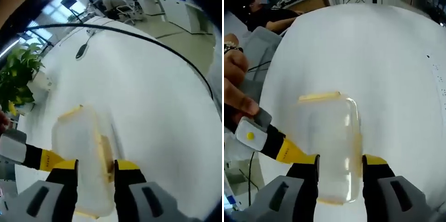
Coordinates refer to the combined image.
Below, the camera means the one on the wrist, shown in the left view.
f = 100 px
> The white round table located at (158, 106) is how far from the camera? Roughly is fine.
The white round table located at (158, 106) appears at a camera distance of 168 millimeters.
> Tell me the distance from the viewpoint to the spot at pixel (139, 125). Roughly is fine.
In camera coordinates, the spot at pixel (139, 125) has a depth of 173 millimeters.
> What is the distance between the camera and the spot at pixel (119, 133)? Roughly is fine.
The spot at pixel (119, 133) sits 184 millimeters from the camera.
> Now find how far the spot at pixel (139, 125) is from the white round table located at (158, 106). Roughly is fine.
The direct distance between the white round table located at (158, 106) and the spot at pixel (139, 125) works out to 50 millimeters.
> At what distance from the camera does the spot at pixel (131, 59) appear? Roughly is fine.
The distance from the camera to the spot at pixel (131, 59) is 243 millimeters.
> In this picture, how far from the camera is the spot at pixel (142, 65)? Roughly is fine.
Relative to the camera, the spot at pixel (142, 65) sits at a depth of 219 millimeters.
